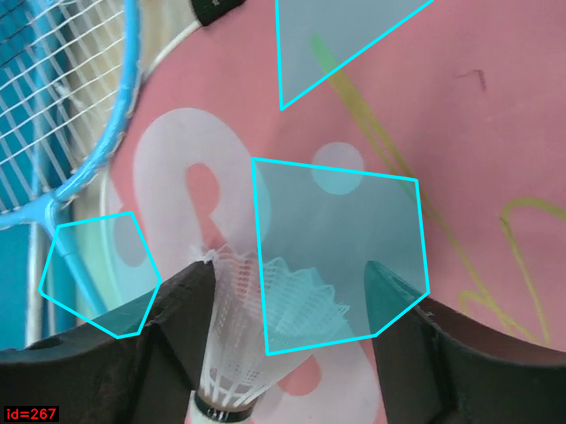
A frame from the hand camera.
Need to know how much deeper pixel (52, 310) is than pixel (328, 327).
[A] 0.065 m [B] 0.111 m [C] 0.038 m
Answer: A
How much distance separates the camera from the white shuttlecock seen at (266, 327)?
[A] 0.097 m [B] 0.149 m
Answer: B
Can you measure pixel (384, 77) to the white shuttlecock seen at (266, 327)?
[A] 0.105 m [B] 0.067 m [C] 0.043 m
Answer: A
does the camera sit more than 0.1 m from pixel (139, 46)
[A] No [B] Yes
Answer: B
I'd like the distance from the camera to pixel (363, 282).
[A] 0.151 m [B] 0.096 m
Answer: A
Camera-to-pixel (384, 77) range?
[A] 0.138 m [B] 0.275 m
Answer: A
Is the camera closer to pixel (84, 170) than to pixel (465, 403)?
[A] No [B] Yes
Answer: A
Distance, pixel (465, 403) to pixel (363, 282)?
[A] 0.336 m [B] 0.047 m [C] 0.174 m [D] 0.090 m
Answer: D
